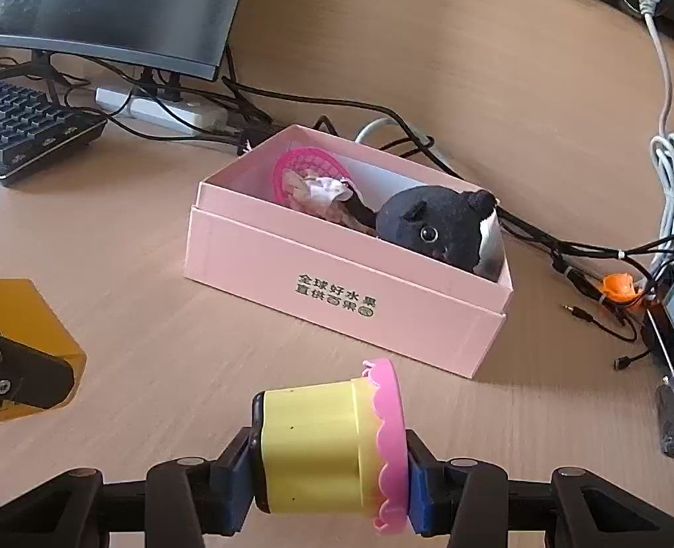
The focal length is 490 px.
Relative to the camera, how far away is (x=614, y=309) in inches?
17.86

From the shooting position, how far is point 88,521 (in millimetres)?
63

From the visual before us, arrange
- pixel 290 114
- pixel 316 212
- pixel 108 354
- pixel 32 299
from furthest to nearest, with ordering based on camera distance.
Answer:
pixel 290 114 → pixel 316 212 → pixel 108 354 → pixel 32 299

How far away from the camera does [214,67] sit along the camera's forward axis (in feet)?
1.491

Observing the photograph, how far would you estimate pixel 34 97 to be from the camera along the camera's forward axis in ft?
1.444

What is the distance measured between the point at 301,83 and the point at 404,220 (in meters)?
0.340

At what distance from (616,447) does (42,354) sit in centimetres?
33.2

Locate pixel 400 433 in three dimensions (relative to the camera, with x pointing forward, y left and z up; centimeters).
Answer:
(11.3, -1.5, -3.7)

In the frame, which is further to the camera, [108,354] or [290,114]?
[290,114]

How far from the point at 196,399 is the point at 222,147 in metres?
0.392

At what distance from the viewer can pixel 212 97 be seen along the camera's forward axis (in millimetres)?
598

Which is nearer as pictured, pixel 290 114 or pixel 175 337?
pixel 175 337

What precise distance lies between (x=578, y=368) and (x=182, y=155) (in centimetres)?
43.8

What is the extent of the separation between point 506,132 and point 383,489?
48.7 cm

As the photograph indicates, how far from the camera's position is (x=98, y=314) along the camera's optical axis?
0.264m

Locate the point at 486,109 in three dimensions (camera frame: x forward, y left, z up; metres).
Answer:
(0.511, -0.165, 0.185)

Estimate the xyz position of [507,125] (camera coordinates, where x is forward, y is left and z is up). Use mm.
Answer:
(509, -188, 167)

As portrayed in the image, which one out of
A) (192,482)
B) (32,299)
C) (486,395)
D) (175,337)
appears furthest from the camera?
(486,395)

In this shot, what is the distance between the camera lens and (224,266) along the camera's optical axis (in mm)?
306

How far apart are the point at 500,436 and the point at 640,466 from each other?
0.382ft

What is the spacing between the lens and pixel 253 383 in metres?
0.254

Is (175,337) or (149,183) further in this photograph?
(149,183)

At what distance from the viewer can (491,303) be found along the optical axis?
277 mm
